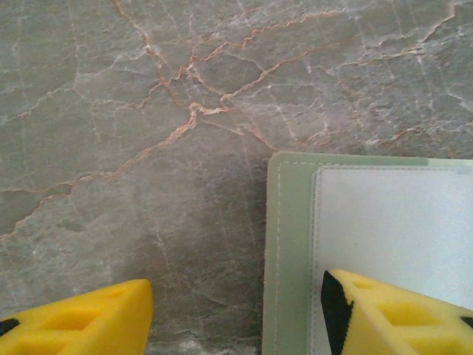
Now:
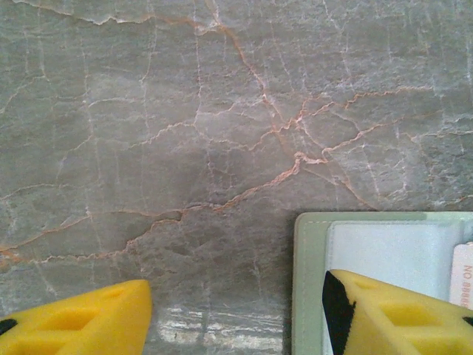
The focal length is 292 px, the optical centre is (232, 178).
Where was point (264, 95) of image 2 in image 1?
[148, 46]
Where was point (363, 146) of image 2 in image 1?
[269, 86]
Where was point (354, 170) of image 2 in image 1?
[262, 115]
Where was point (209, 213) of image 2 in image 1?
[100, 182]
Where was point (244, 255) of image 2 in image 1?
[145, 226]
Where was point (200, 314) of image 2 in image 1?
hidden
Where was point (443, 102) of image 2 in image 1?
[360, 24]
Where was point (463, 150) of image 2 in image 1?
[393, 77]
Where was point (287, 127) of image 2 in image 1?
[178, 77]
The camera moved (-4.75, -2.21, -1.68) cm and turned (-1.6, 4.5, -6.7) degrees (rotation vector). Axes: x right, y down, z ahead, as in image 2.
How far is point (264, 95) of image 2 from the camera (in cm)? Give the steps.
Match in image 1: (148, 46)
Lens distortion: small
With the camera's turn undone = (148, 46) rotated by (1.6, -4.5, 6.7) degrees = (139, 22)
Shift in x = 139 − 264 = -125 px
Pixels from centre = 139 − 232 = -93 px
Depth = (focal length × move right − pixels from centre × move ahead) ÷ shift = (292 × (-4.75) − (-93) × (-1.68)) ÷ (-125) = (-1387 − 156.24) ÷ (-125) = -1543.24 ÷ (-125) = 12.3 cm
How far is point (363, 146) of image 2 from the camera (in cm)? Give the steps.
Match in image 1: (269, 86)
Lens distortion: small
With the camera's turn undone = (269, 86) rotated by (1.6, -4.5, 6.7) degrees = (257, 81)
Shift in x = 257 − 363 = -106 px
Pixels from centre = 257 − 232 = 25 px
Depth = (focal length × move right − pixels from centre × move ahead) ÷ shift = (292 × (-4.75) − 25 × (-1.68)) ÷ (-106) = (-1387 − (-42)) ÷ (-106) = -1345 ÷ (-106) = 12.7 cm
